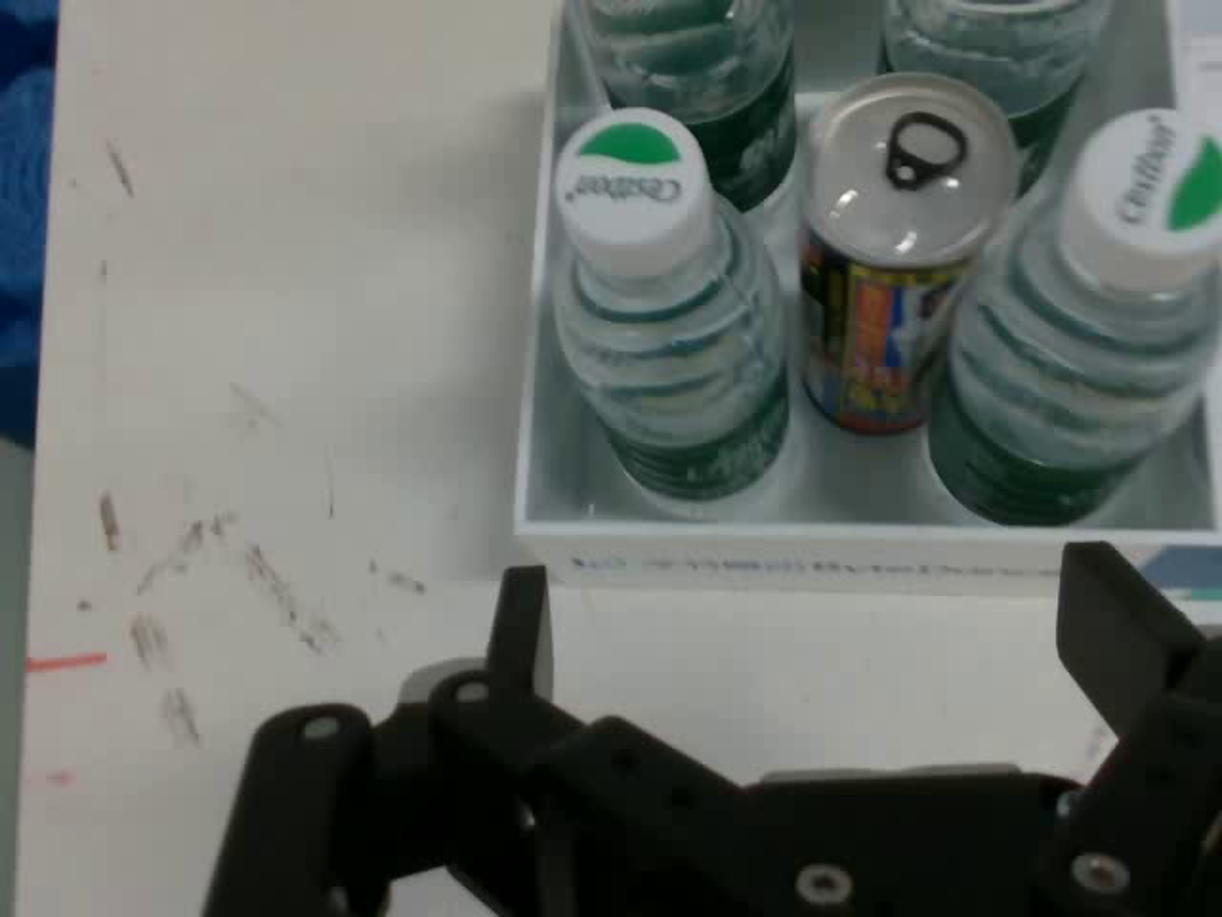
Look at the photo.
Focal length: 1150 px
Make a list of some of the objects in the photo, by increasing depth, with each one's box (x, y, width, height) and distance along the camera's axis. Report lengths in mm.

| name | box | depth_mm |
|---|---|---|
| clear plastic water bottle | [930, 111, 292, 414] | 253 |
| clear plastic water bottle | [554, 109, 236, 409] | 267 |
| metal beverage can | [802, 73, 218, 361] | 291 |
| clear plastic water bottle | [882, 0, 231, 191] | 311 |
| clear plastic water bottle | [580, 0, 216, 212] | 329 |
| white box | [516, 0, 706, 598] | 399 |

